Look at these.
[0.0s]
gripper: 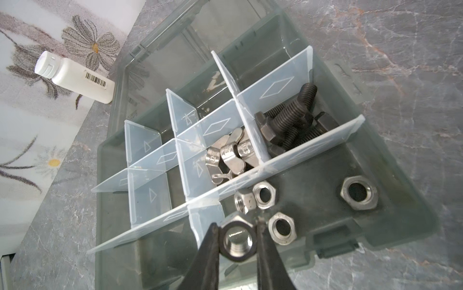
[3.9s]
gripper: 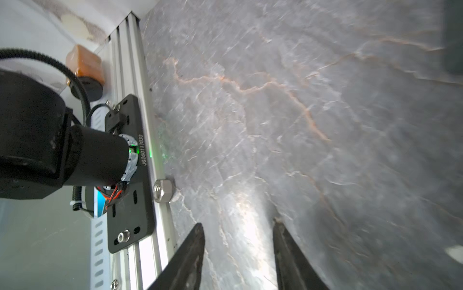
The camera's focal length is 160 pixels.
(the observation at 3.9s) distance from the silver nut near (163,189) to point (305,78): 18.5 cm
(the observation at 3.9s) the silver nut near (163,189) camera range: 18.2 cm
